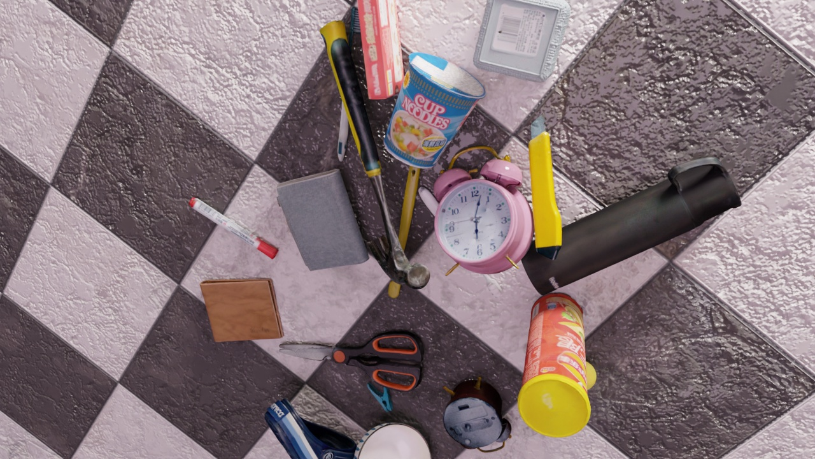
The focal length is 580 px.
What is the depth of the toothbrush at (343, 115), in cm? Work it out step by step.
Opposite edges: (355, 4), (342, 160)
True size across the line of sight ≈ 19.7 cm
Apparent size = √((355 - 342)² + (160 - 4)²) = 157 px
Distance = focal length · true size / apparent size = 580 · 19.7 / 157 = 72.8 cm
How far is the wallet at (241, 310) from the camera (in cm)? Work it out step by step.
Opposite edges: (206, 310), (278, 310)
True size across the line of sight ≈ 10.9 cm
Apparent size = 278 - 206 = 72 px
Distance = focal length · true size / apparent size = 580 · 10.9 / 72 = 87.8 cm
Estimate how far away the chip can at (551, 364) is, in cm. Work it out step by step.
Opposite edges: (565, 293), (548, 437)
True size across the line of sight ≈ 16.8 cm
Apparent size = √((565 - 548)² + (437 - 293)²) = 145 px
Distance = focal length · true size / apparent size = 580 · 16.8 / 145 = 67.2 cm
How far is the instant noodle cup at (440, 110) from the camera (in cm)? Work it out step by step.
Opposite edges: (455, 64), (390, 154)
True size across the line of sight ≈ 13.1 cm
Apparent size = √((455 - 390)² + (154 - 64)²) = 111 px
Distance = focal length · true size / apparent size = 580 · 13.1 / 111 = 68.5 cm
